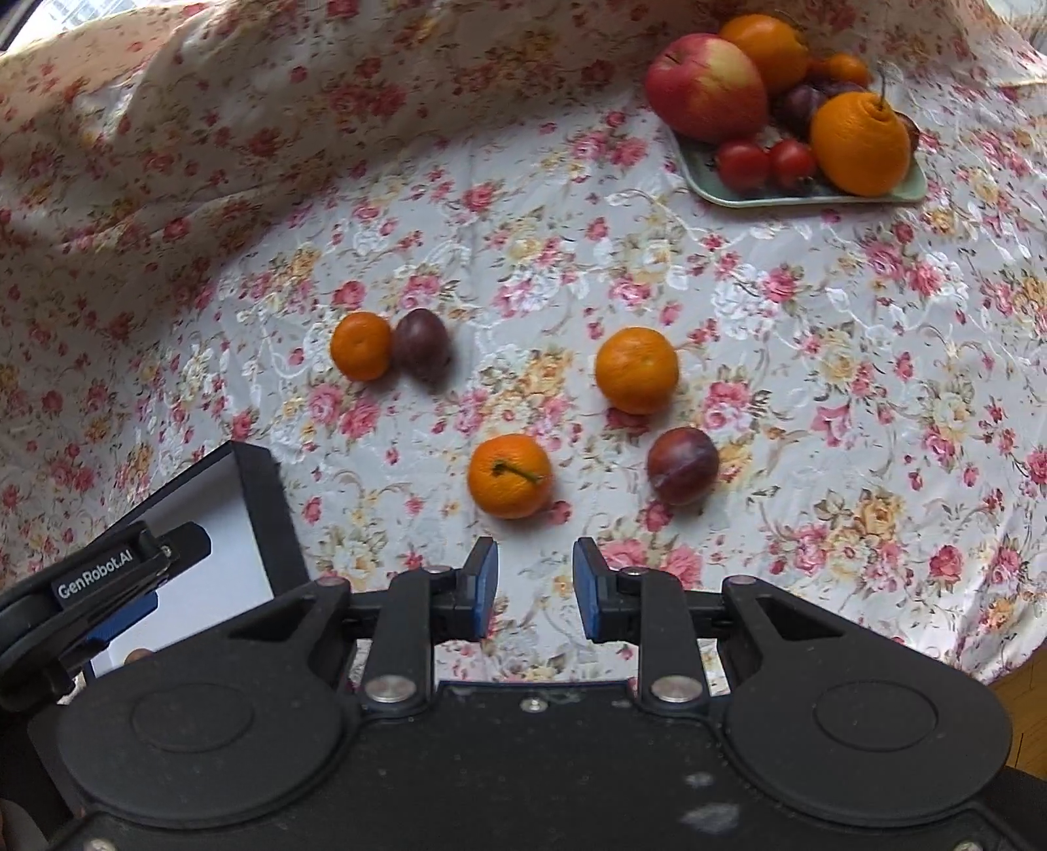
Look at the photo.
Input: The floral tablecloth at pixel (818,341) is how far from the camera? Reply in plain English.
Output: I'd estimate 0.232 m.
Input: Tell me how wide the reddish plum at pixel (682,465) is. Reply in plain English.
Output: About 0.034 m.
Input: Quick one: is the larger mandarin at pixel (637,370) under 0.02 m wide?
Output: nope
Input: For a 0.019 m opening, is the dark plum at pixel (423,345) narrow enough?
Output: nope
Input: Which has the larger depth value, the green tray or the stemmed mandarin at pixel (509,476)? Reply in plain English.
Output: The green tray, by depth.
